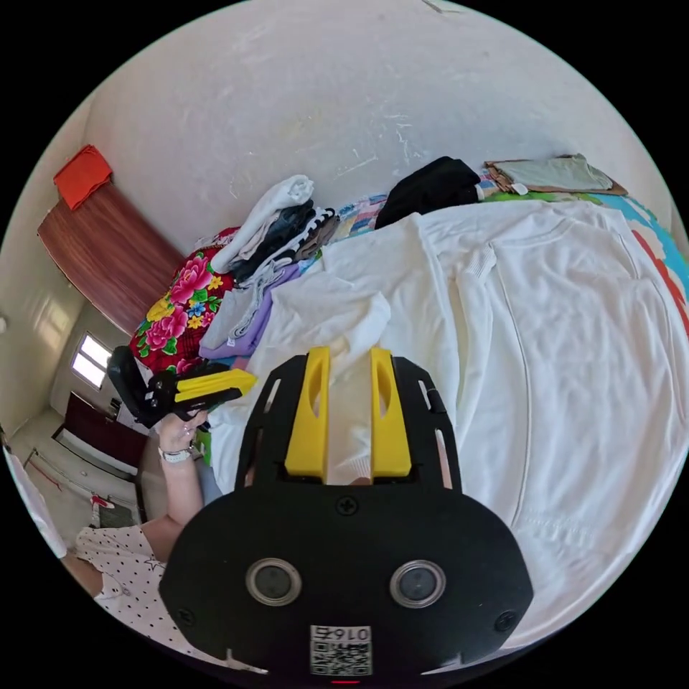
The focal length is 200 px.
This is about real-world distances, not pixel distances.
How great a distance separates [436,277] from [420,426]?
0.220m

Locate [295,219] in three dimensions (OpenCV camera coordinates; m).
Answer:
(-0.169, -0.428, 0.573)

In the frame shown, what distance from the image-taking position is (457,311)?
0.203 m

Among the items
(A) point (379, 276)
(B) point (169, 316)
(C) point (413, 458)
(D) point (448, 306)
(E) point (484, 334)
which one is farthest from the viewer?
(B) point (169, 316)

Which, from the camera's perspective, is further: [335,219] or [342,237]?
[335,219]

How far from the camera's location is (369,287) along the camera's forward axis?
353 millimetres

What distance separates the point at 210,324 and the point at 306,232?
475 millimetres

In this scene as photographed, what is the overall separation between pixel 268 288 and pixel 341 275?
0.217 m

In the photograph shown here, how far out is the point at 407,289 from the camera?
27.0 centimetres

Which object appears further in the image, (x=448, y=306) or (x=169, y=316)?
(x=169, y=316)

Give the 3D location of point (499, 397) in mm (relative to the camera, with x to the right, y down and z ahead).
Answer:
(140, 44, 150)

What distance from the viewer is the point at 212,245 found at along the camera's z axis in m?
0.845

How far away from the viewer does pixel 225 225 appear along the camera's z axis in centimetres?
96.3

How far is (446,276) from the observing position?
236mm

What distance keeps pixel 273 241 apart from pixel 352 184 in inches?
17.26

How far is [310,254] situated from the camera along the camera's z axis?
0.596 metres

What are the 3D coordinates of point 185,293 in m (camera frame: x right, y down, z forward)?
(-0.771, -0.268, 0.761)

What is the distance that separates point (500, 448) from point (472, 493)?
4.4cm

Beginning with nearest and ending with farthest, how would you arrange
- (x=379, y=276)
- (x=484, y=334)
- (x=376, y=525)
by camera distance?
(x=376, y=525), (x=484, y=334), (x=379, y=276)

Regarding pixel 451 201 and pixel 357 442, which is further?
pixel 451 201

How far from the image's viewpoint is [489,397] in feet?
0.510

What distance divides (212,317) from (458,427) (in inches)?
34.74

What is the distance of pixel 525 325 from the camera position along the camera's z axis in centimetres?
16.4
